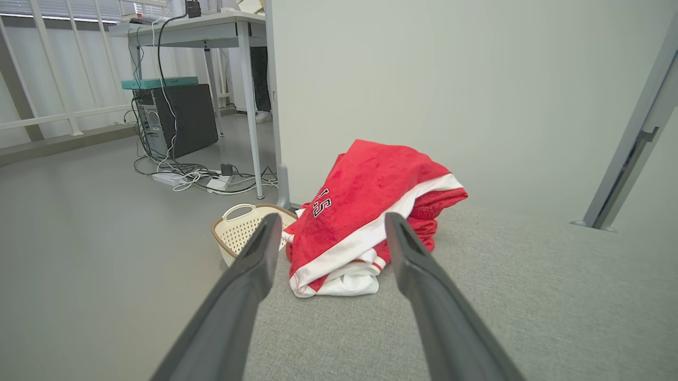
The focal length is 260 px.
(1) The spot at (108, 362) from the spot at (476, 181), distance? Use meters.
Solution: Roughly 1.078 m.
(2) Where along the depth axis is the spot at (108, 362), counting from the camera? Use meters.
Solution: Roughly 0.596 m.
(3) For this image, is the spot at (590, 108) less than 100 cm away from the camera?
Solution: Yes.
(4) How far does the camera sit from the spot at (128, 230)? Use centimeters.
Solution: Roughly 109.6 cm.
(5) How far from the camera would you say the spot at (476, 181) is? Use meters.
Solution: Roughly 0.767 m.
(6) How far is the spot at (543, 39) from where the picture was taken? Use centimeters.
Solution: Roughly 57.7 cm.
